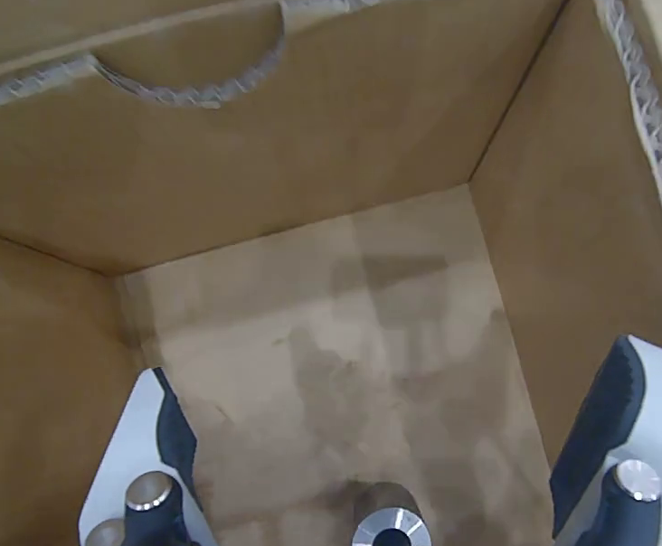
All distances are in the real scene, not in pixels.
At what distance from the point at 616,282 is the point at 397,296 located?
0.426ft

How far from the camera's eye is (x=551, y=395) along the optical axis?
20.5cm

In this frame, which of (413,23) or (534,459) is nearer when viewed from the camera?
(413,23)

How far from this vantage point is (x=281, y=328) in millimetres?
253

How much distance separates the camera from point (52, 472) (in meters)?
0.18

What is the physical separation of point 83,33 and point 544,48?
0.453 feet

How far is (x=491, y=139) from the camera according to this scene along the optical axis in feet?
0.69

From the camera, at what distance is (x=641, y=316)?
125 millimetres

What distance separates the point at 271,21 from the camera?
124 mm

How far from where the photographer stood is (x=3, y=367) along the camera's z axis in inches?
7.03

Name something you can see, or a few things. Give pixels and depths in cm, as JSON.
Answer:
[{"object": "small metal cylinder", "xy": [390, 545], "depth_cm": 18.8}, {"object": "box floor", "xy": [345, 317], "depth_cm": 25.0}]

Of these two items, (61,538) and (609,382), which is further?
(61,538)

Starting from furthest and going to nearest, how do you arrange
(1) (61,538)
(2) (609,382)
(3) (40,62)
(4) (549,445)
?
1. (4) (549,445)
2. (1) (61,538)
3. (3) (40,62)
4. (2) (609,382)

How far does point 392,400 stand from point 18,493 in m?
0.17

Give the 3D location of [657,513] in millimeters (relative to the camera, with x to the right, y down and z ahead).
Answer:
(51, 38, 58)

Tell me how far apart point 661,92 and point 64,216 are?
0.694 feet

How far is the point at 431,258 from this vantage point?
0.25 m

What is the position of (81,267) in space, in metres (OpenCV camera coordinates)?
(-0.127, 0.000, 0.241)
